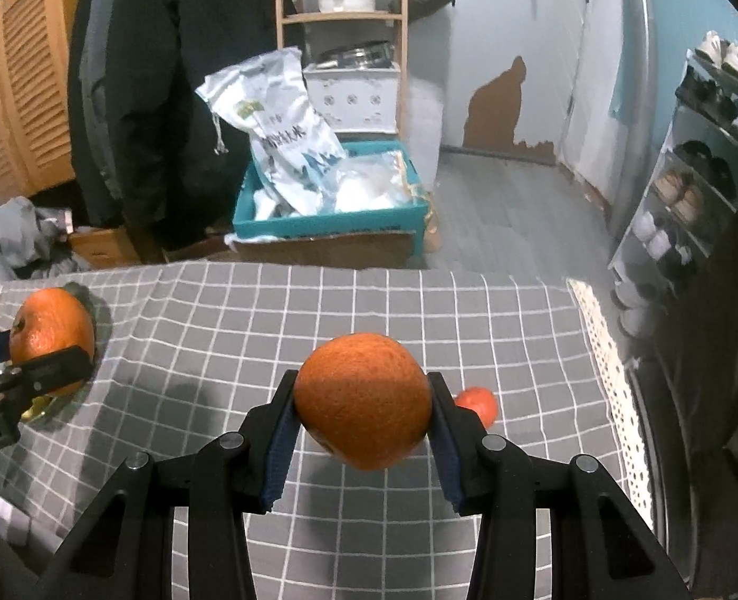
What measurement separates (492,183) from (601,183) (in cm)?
62.7

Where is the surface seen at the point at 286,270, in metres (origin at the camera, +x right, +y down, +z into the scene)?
(-0.103, -0.036, 0.396)

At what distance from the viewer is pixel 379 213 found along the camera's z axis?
542 mm

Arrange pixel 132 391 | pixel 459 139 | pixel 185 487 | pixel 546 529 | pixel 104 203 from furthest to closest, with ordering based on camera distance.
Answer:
pixel 459 139 > pixel 104 203 > pixel 132 391 > pixel 546 529 > pixel 185 487

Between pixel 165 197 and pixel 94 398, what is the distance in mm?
494

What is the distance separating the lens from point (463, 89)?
128.7 centimetres

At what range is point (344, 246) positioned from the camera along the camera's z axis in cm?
58.4

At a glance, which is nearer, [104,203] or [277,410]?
[277,410]

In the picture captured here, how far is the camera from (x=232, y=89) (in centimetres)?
44.8

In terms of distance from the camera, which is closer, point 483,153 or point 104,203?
point 104,203

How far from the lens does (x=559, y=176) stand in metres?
1.452

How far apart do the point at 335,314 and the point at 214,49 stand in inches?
22.86

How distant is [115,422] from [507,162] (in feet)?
5.949

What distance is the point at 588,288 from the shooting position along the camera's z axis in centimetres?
37.2

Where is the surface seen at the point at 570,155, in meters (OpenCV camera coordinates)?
(1.110, -0.790, 1.408)

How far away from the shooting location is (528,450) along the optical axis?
268mm

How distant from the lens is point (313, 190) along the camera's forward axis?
59.2 cm

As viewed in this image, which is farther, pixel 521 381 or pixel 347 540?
pixel 521 381

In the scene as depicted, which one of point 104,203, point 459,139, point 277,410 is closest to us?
point 277,410

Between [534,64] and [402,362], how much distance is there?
1748mm

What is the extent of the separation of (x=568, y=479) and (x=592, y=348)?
335 mm

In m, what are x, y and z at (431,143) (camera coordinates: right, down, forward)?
(0.228, -0.566, 1.072)

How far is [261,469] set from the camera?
0.220ft
